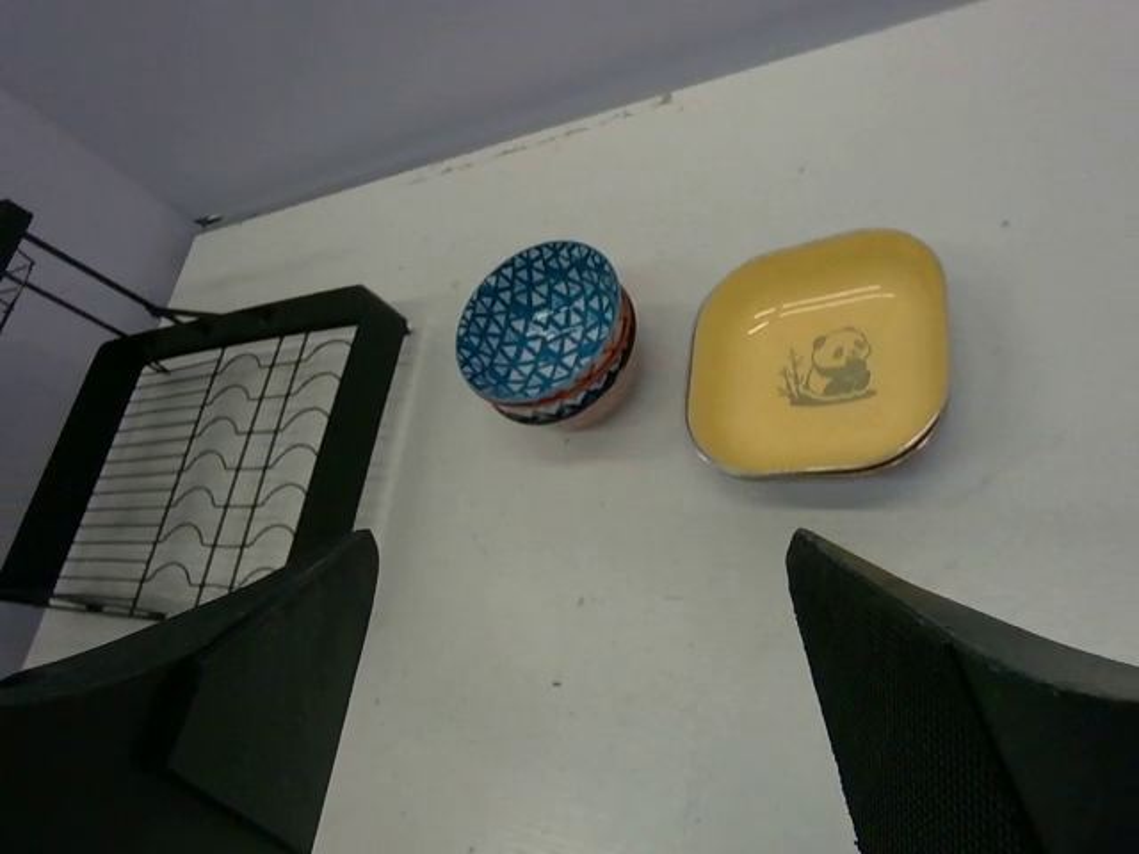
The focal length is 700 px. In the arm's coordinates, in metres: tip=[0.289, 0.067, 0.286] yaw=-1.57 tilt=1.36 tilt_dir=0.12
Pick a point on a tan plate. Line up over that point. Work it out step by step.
Tan plate: pixel (821, 346)
Spot straight below the gripper: (824, 675)
Error right in the image ≈ 0.028 m
Error up in the image ≈ 0.186 m
Image right, in the arm's axes = (cos(yaw), sin(yaw)) = (cos(-1.57), sin(-1.57)) = (0.001, -1.000)
Image up, in the arm's axes = (-sin(yaw), cos(yaw)) = (1.000, 0.001)
Move = error right × image right + error up × image up = 0.028 × (0.001, -1.000) + 0.186 × (1.000, 0.001) = (0.186, -0.028) m
Goal = tip + move = (0.289, 0.067) + (0.186, -0.028) = (0.475, 0.039) m
Distance to move = √(0.186² + (-0.028)²) = 0.188 m
Lined up before moving (within 0.02 m)? 0.188 ≥ 0.02, so no
